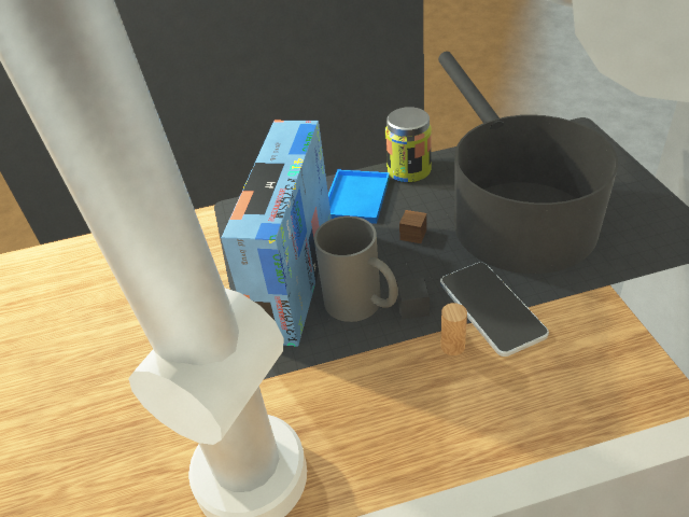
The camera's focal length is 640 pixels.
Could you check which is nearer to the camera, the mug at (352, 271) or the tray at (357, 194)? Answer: The mug.
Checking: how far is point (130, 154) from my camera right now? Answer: 36.2 centimetres.
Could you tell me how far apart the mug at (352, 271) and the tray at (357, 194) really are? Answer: 26.5 centimetres.
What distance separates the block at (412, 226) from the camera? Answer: 86.6 centimetres.
